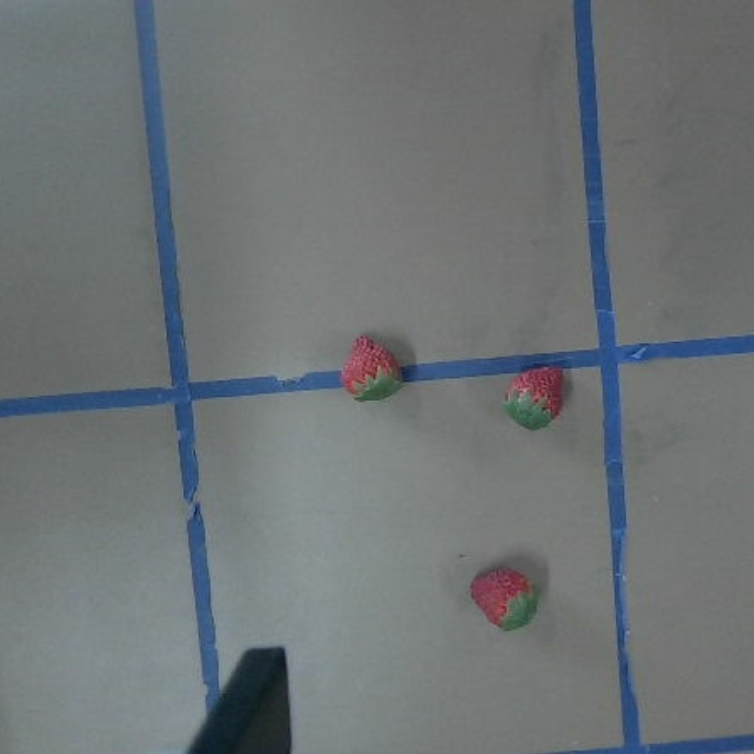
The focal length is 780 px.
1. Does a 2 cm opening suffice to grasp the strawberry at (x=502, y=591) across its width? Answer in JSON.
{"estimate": false}
